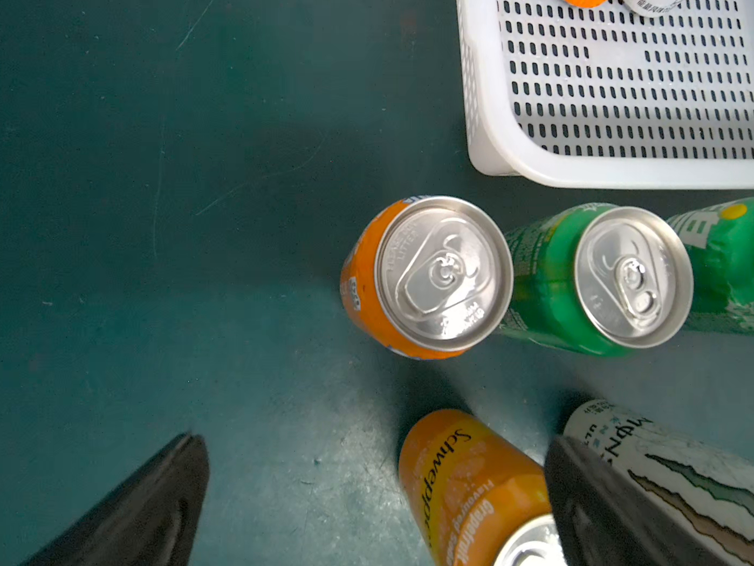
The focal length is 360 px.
Relative to the gripper's current aim, how far over and up or down is the white basket at column 740, row 93 in cm? That's 30.9 centimeters right and 6.3 centimeters up.
Along the tool's pointing axis, how far past the tip is the white basket at column 740, row 93 in cm? 26.9 centimeters.
